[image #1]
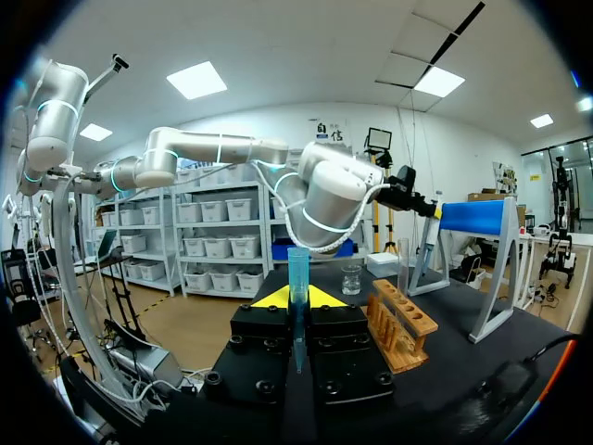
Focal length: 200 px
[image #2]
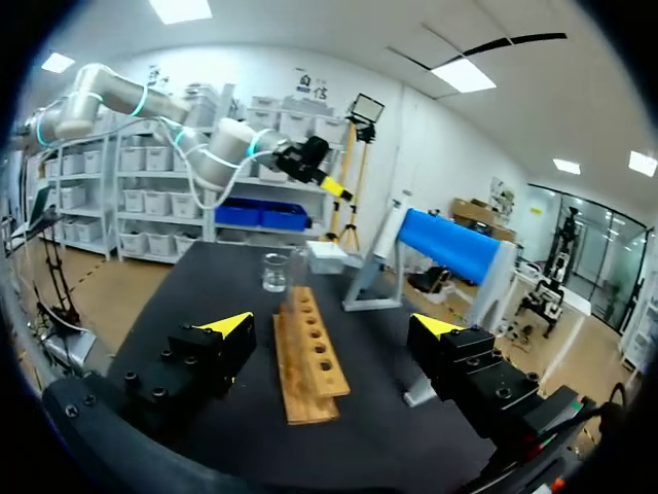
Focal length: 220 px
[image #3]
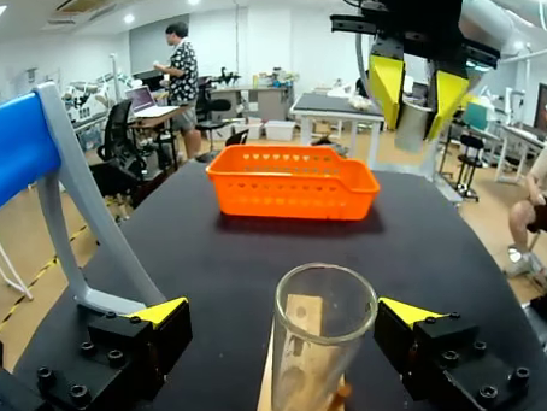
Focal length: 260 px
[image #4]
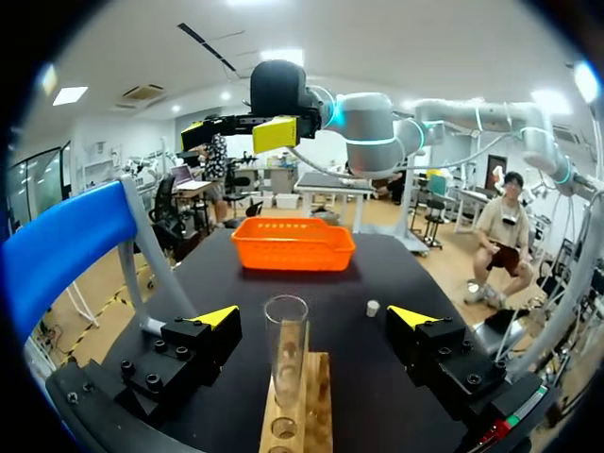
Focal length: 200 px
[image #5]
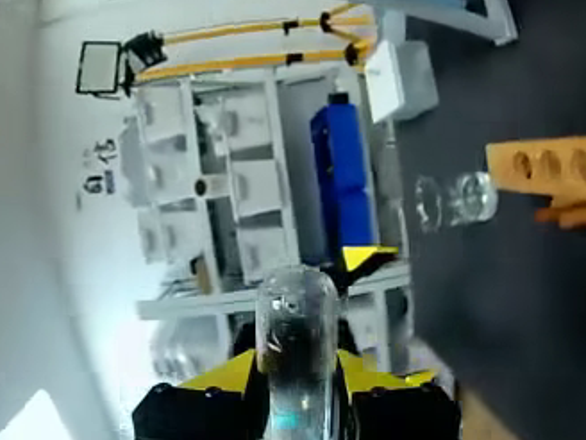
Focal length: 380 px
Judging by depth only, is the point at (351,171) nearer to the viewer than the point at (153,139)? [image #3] Yes
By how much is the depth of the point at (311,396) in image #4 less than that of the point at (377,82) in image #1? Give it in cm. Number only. 174.1
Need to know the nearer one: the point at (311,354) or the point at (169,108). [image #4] point at (311,354)
